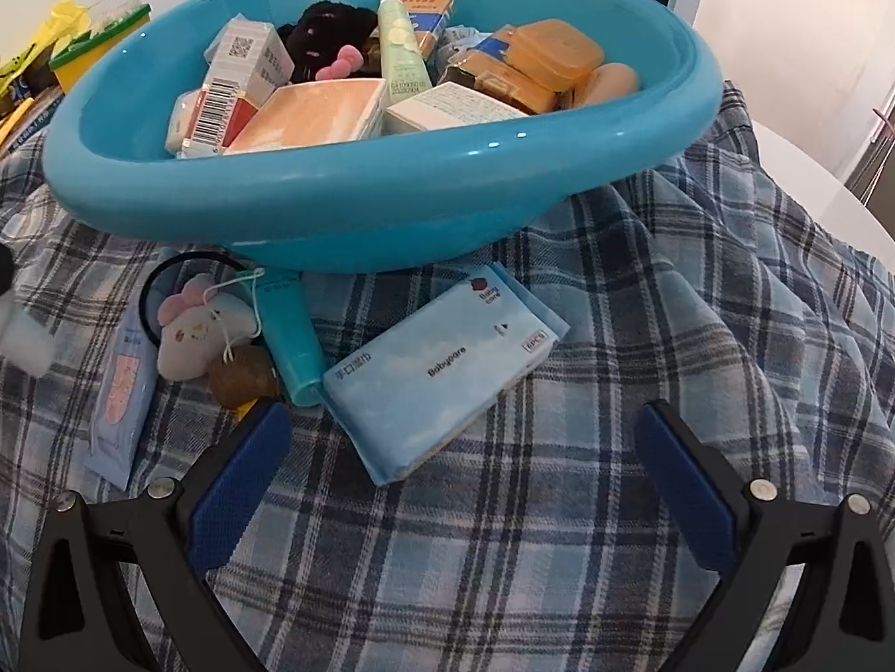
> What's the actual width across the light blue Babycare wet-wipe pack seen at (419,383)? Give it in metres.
about 0.041 metres
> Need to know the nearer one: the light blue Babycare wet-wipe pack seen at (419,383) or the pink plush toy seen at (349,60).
the light blue Babycare wet-wipe pack
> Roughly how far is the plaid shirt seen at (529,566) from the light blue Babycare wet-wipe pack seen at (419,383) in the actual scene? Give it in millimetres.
about 73 millimetres
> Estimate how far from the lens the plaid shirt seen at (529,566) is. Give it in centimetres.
about 11.0 centimetres
